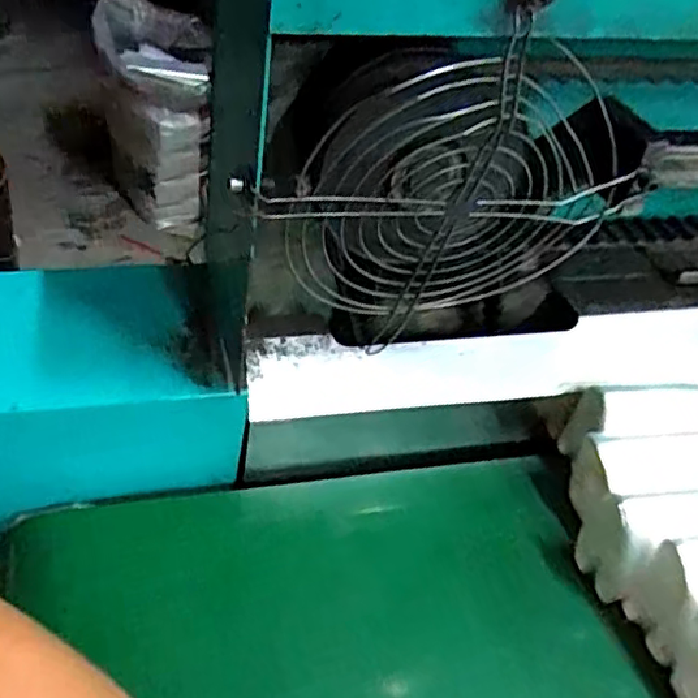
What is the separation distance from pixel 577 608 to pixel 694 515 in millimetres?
86

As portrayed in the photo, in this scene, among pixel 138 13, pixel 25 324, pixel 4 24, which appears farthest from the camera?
pixel 4 24

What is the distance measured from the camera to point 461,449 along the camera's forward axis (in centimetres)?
54.0

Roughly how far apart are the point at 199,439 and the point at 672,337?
0.33m

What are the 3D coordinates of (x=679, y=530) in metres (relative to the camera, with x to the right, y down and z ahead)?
(0.176, 0.096, 0.439)

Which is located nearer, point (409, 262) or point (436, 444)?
point (409, 262)

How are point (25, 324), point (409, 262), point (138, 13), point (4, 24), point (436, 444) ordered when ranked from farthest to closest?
point (4, 24) → point (138, 13) → point (436, 444) → point (25, 324) → point (409, 262)

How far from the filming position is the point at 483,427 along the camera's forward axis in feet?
1.72

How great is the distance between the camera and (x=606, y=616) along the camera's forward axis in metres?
0.47

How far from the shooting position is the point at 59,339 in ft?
1.46

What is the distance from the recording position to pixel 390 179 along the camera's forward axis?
34.5 cm

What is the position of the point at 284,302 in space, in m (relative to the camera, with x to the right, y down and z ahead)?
(-0.047, -0.034, 0.539)

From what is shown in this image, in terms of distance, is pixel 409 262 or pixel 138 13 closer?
pixel 409 262

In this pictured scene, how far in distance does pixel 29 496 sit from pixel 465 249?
11.59 inches

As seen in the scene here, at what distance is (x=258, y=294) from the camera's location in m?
0.53

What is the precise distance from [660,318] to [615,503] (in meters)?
0.16

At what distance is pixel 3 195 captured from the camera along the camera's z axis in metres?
1.20

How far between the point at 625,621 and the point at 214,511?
0.25 metres

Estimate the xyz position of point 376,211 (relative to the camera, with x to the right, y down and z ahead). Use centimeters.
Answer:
(1.3, -6.6, 35.9)

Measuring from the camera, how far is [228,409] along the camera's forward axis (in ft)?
1.45

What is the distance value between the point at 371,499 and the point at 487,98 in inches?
10.37

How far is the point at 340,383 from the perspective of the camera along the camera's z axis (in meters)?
0.47

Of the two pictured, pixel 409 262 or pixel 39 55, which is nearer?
pixel 409 262
